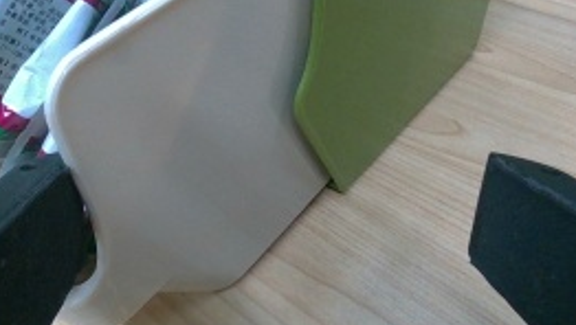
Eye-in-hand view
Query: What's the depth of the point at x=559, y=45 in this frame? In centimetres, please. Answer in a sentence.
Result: From the viewpoint of this photo, the point at x=559, y=45 is 25.9 centimetres away.
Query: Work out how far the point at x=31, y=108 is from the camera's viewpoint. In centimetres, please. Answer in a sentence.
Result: The point at x=31, y=108 sits 12.3 centimetres from the camera.
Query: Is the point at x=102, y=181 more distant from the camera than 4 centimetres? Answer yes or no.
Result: yes
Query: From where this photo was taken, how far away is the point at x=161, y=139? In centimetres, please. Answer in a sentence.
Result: The point at x=161, y=139 has a depth from the camera of 9.2 centimetres.
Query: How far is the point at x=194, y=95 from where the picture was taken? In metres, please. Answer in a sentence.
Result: The point at x=194, y=95 appears at a camera distance of 0.094 metres.
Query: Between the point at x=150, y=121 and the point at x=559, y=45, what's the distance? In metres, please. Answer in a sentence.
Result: The estimated distance from the point at x=559, y=45 to the point at x=150, y=121 is 0.241 metres.
